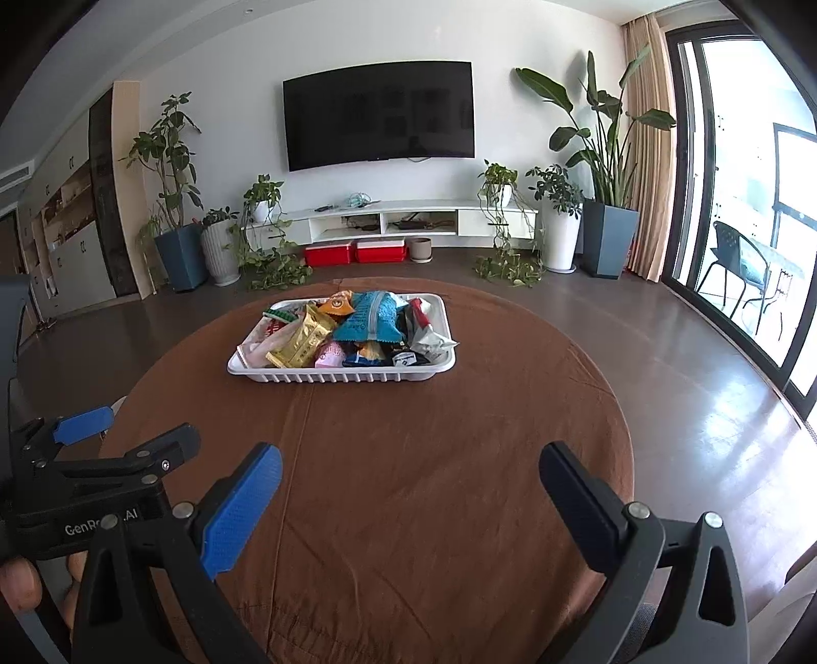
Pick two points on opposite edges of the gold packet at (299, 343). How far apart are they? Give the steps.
True span ≈ 8.1 cm
Endpoints: (279, 368), (324, 314)
Span in the image = √((324 - 279)² + (368 - 314)²) = 70 px
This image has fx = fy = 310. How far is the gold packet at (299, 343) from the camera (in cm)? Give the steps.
Depth = focal length · true span / span in the image = 310 · 8.1 / 70 = 35.9 cm
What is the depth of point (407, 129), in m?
1.69
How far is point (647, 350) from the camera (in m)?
1.18
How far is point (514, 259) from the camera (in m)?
1.81
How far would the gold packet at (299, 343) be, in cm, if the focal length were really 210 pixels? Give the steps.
Depth = focal length · true span / span in the image = 210 · 8.1 / 70 = 24.3 cm
